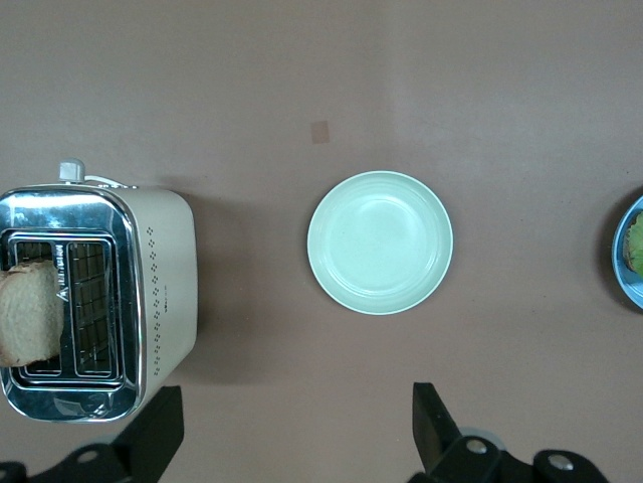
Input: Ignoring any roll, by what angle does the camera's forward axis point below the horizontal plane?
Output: 83 degrees
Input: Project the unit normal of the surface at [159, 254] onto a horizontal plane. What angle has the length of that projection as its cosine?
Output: 2 degrees
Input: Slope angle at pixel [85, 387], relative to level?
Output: 3 degrees
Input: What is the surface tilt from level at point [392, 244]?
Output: 1 degree
